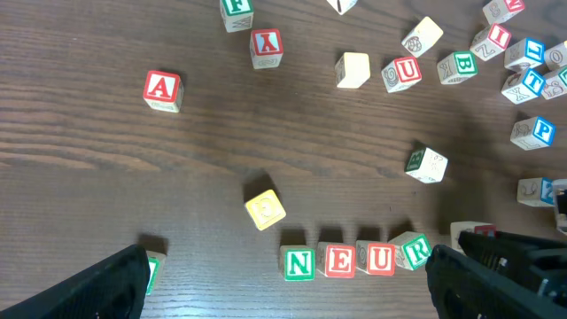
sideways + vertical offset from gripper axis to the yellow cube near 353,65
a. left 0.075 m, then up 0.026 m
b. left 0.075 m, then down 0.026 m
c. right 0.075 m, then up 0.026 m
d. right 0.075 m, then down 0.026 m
c.
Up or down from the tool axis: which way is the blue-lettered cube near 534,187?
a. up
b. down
b.
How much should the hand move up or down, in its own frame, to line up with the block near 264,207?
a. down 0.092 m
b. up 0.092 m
a.
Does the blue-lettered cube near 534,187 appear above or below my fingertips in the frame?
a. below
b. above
b.
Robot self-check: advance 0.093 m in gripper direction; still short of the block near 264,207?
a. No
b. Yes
b.
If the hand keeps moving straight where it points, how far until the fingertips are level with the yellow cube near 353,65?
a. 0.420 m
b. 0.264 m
b.
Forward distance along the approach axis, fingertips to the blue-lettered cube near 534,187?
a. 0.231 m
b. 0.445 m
a.
